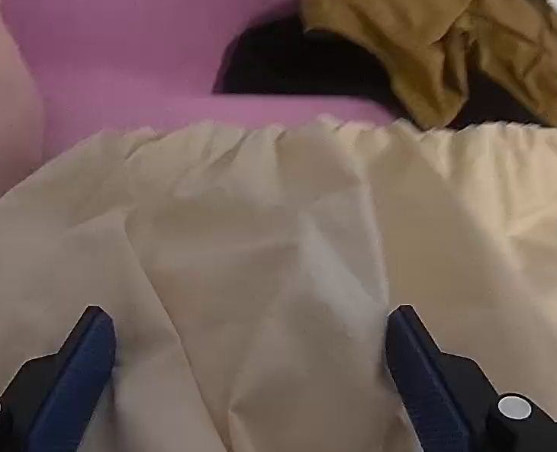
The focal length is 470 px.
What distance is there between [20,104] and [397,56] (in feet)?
0.916

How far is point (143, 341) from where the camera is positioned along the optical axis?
0.357 feet

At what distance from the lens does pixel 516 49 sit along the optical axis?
41.1 cm

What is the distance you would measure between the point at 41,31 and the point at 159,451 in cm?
34.8

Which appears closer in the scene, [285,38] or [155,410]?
[155,410]

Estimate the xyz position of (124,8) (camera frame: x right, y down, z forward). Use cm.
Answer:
(-12.6, -17.9, 34.3)

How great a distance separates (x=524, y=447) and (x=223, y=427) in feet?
0.204

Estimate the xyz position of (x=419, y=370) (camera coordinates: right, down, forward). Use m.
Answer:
(0.029, 0.030, 0.090)

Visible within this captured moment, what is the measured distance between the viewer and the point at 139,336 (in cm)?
11.0

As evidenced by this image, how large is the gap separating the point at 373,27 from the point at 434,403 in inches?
12.69

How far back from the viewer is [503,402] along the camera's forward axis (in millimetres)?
72

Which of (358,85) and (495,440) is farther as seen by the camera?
(358,85)

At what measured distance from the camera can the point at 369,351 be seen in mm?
109

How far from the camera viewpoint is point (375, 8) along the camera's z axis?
338 millimetres

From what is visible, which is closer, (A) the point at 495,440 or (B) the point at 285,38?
(A) the point at 495,440

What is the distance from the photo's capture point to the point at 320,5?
1.076 ft

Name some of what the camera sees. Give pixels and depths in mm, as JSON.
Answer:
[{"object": "pink bed", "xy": [128, 47], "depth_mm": 366}]

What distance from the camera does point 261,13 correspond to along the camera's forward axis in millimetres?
392
